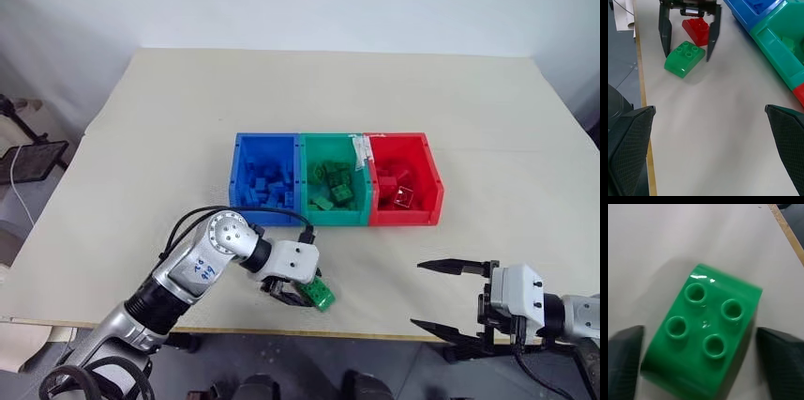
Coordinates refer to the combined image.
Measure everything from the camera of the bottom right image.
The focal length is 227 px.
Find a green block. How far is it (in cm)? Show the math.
Position in the image: (701, 332)
Endpoints: (673, 393), (728, 275)
Size in the image = √((728 − 673)² + (393 − 275)²) = 130 px
Actual size ≈ 5.4 cm
Distance from the camera = focal length × actual size / size in the image = 227 × 5.4 / 130 = 9.4 cm
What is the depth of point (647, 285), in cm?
11.6
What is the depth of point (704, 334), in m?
0.086
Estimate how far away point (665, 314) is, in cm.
10.9
